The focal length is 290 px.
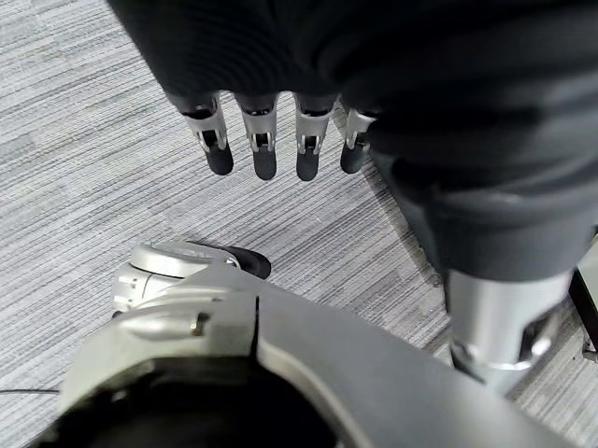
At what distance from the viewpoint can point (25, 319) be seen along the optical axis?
0.512 m

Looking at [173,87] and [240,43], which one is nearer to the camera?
[240,43]

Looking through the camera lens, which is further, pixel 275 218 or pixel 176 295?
pixel 275 218

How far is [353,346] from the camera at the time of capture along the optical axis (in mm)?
75

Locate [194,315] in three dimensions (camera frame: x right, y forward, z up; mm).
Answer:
(-33, 89, -23)

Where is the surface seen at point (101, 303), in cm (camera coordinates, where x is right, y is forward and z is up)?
(-37.7, 54.6, -11.7)

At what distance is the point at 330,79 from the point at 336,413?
2.96 inches

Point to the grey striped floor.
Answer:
(84, 111)

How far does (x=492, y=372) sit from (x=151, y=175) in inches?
25.14

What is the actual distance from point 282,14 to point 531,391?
110.5cm

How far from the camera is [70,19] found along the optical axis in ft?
1.835

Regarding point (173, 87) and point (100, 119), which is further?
point (100, 119)

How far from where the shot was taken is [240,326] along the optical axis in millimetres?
77

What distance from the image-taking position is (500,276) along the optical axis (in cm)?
6.3

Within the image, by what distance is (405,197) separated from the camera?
2.54 inches

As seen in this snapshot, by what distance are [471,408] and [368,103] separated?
7.6cm

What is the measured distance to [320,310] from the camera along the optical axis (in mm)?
83

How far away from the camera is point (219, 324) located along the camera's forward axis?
3.30 inches
